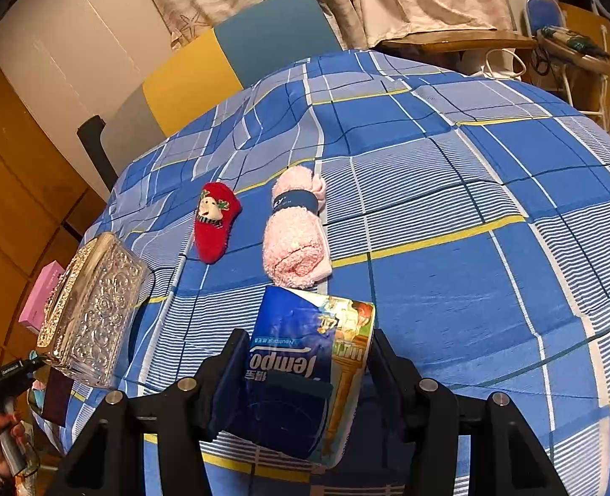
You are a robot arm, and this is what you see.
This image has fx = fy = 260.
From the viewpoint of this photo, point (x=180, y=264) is 27.4 centimetres away.
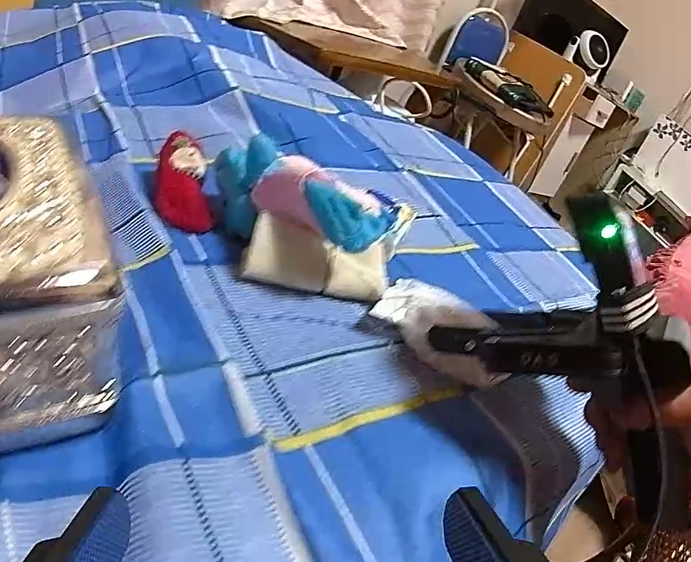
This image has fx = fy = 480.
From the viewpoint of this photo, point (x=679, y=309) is 78.8 centimetres away.
